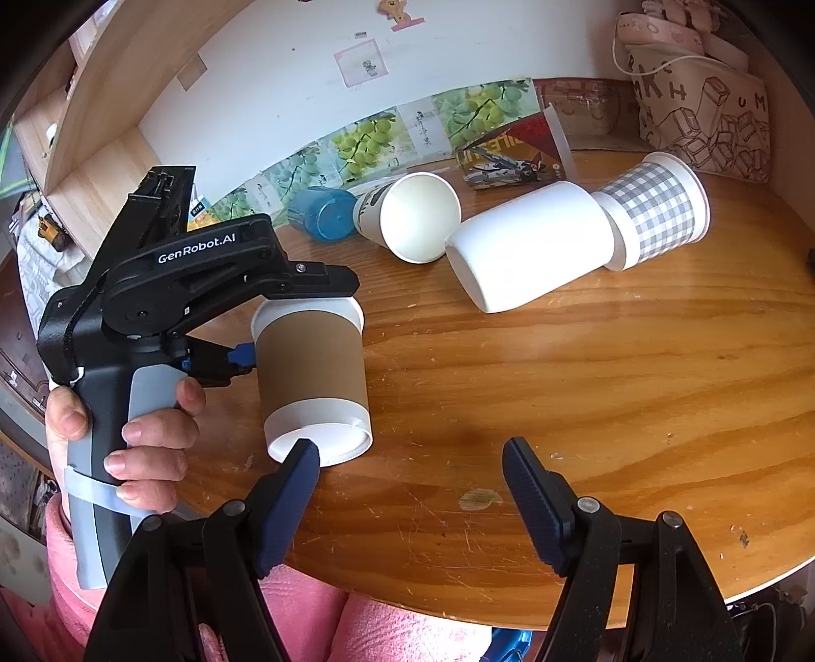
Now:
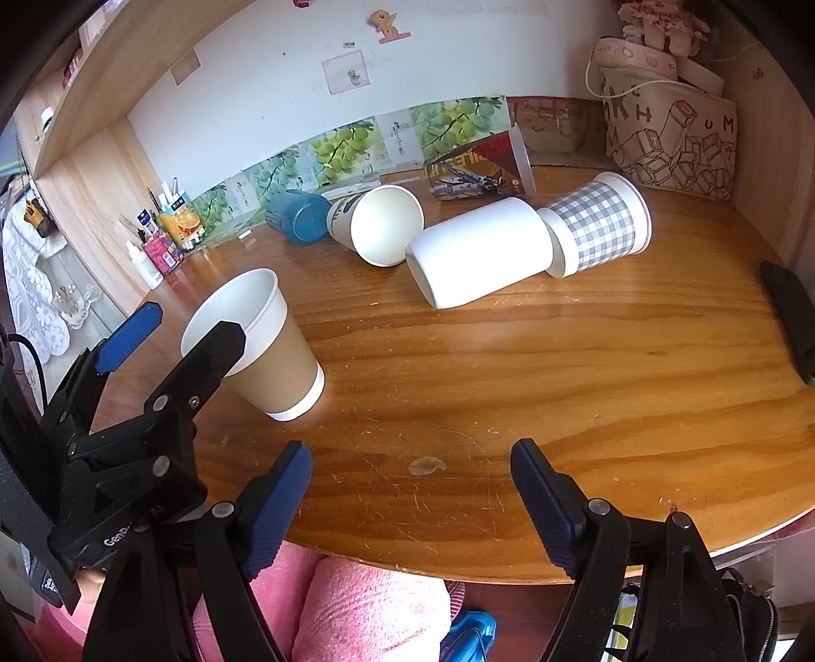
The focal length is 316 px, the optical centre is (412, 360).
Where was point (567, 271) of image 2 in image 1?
[627, 264]
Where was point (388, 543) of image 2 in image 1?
[435, 588]
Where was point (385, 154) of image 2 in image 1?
[411, 145]
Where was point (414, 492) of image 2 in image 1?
[466, 530]
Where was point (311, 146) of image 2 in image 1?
[332, 142]
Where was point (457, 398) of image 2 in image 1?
[514, 418]
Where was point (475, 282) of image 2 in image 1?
[530, 279]
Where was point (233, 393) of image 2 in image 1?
[256, 411]
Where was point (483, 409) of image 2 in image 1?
[546, 430]
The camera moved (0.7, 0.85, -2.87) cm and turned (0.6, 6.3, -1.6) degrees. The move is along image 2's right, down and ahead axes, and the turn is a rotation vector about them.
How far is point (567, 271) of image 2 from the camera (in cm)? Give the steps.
In image 1: (627, 264)
Lens distortion: too large to triangulate
Depth by eye ≈ 19.4 cm
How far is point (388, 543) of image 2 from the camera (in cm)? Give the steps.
In image 1: (435, 588)
Lens distortion: too large to triangulate
Depth by eye ≈ 13.7 cm
